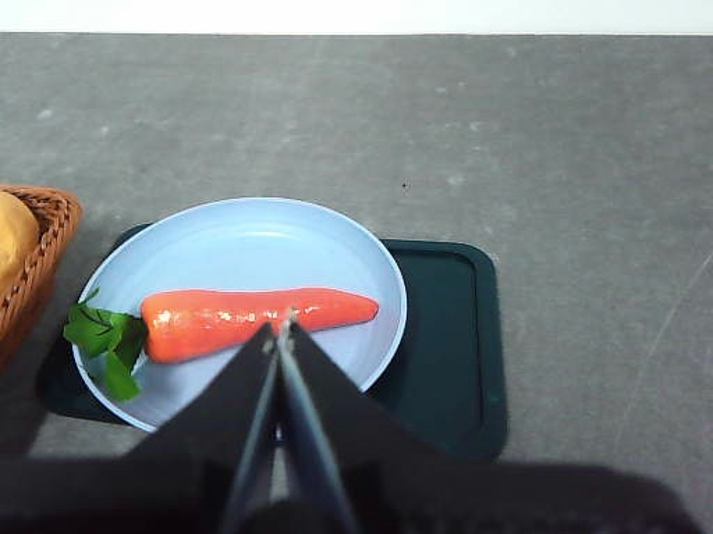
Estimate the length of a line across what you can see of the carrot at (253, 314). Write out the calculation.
Actual size ≈ 13.2 cm
Edges: (148, 329), (371, 299)
Apparent size = √((371 - 148)² + (329 - 299)²) = 225 px
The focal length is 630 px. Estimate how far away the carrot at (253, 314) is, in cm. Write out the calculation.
Distance = focal length · actual size / apparent size = 630 · 13.2 / 225 = 37.0 cm
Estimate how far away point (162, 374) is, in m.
0.36
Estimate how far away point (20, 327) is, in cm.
36.7
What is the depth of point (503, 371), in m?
0.35
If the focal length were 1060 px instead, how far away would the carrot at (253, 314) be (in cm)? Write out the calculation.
Distance = focal length · actual size / apparent size = 1060 · 13.2 / 225 = 62.2 cm
